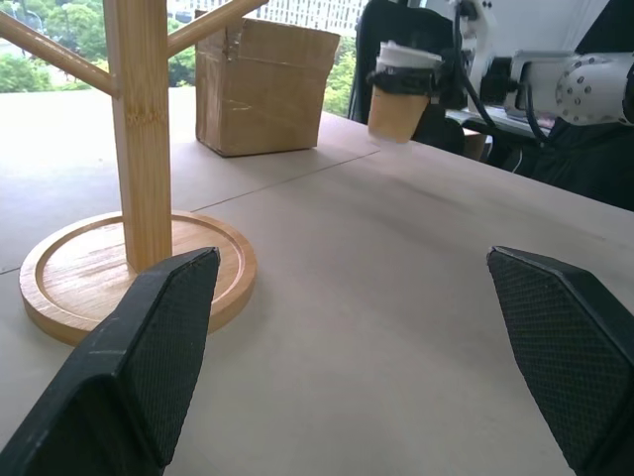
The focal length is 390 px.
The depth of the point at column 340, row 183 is 17.1 in.
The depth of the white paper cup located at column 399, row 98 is 15.7 in.
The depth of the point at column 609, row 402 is 2.4 in.
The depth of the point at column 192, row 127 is 21.2 in.
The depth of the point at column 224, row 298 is 8.2 in.
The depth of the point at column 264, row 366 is 7.3 in.
